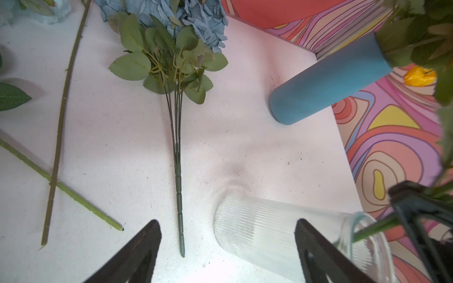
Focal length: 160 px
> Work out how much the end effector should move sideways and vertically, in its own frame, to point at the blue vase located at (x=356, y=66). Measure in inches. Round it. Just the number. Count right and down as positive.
9, -3
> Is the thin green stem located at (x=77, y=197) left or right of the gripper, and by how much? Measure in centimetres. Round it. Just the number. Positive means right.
-17
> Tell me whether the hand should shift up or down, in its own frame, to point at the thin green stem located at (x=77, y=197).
down
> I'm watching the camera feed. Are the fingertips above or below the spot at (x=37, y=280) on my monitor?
above
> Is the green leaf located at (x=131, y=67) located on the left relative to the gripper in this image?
yep
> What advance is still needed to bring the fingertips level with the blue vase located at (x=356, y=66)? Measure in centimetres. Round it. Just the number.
22
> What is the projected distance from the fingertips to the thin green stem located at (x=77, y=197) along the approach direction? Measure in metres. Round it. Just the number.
0.08
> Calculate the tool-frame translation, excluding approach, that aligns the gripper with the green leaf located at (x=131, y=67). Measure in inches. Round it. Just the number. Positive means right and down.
-5, -3
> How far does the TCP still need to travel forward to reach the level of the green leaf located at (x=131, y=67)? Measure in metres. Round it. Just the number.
0.18
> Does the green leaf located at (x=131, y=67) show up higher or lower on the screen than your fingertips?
higher
